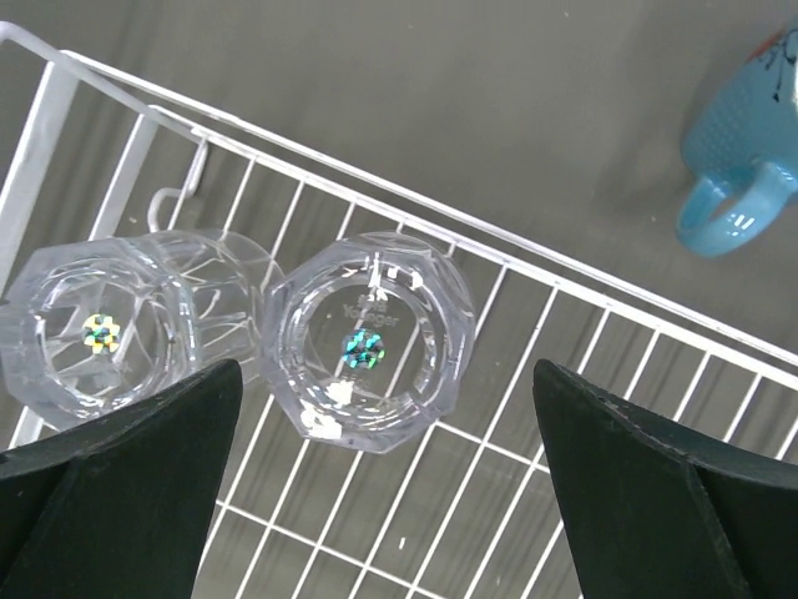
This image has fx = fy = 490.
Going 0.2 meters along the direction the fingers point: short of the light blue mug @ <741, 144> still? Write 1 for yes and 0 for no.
0

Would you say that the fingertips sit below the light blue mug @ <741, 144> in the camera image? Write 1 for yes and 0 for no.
1.

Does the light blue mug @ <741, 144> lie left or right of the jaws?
The answer is right.

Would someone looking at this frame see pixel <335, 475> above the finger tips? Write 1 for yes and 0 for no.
0.

